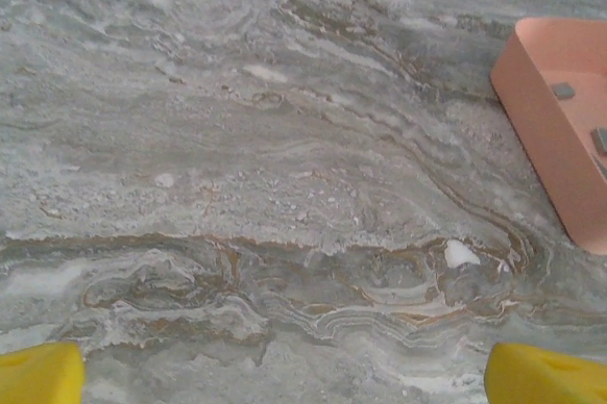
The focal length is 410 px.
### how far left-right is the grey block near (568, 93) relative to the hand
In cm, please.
right by 22.8

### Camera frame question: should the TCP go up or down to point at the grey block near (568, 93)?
up

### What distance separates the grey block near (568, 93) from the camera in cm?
32.4

